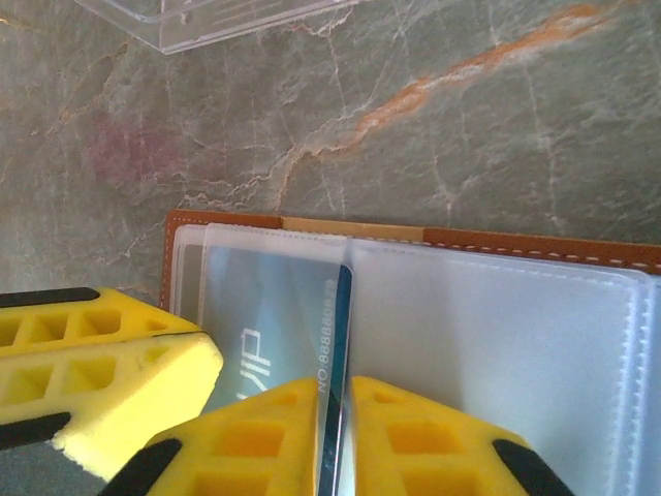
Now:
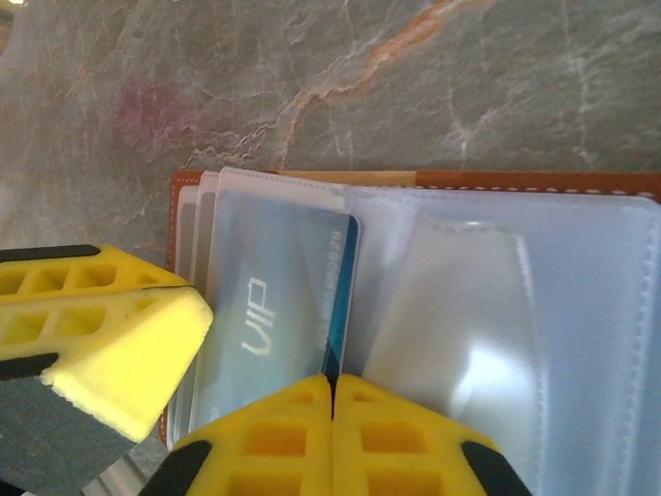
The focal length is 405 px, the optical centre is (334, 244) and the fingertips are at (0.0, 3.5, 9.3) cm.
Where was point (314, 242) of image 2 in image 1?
[309, 290]
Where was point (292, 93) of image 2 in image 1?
[285, 148]
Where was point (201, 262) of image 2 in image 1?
[195, 306]
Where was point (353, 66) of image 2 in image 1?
[344, 129]
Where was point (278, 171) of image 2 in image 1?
[271, 220]
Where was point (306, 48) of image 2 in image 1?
[298, 108]
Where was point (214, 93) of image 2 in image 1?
[205, 143]
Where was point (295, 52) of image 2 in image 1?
[288, 111]
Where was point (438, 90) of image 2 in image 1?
[424, 156]
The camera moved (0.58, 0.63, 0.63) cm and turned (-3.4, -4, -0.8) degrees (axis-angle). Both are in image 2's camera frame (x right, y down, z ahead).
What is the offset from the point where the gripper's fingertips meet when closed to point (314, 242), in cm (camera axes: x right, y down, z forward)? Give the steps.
Same point in image 1: (309, 290)
Lens distortion: small
Without the rotation = (309, 290) rotated by (3.4, 4, 0.8) degrees = (337, 266)
Parallax in y = 266 - 242 = 24 px
Pixels from centre = 266 - 244 = 22 px
Depth = (focal length · move down - pixels from centre · move ahead) / parallax = (405 · 0.63 - 22 · 0.63) / 24 = (255.15 - 13.86) / 24 = 241.29 / 24 = 10.1 cm
Right of the camera = (x - centre x) · depth / focal length = (314 - 334) · 10.1 / 405 = -0.5 cm
Down from the camera = (y - centre y) · depth / focal length = (242 - 244) · 10.1 / 405 = 0.0 cm
Offset = (right, down, depth) - fingertips = (-0.5, 0.0, 10.1) - (0.0, 3.5, 9.3) = (-0.5, -3.5, 0.8) cm
Between the fingers? no
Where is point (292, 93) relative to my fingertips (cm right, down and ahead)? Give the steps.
Same point in image 1: (285, 148)
Lens distortion: small
Without the rotation = (285, 148) rotated by (3.4, 4, 0.8) degrees = (314, 122)
Parallax in y = 122 - 93 = 29 px
Pixels from centre = 122 - 244 = -122 px
Depth = (focal length · move down - pixels from centre · move ahead) / parallax = (405 · 0.63 - (-122) · 0.63) / 29 = (255.15 - (-76.86)) / 29 = 332.01 / 29 = 11.4 cm
Right of the camera = (x - centre x) · depth / focal length = (292 - 334) · 11.4 / 405 = -1.2 cm
Down from the camera = (y - centre y) · depth / focal length = (93 - 244) · 11.4 / 405 = -4.3 cm
Offset = (right, down, depth) - fingertips = (-1.2, -4.3, 11.4) - (0.0, 3.5, 9.3) = (-1.2, -7.8, 2.1) cm
Between the fingers? no
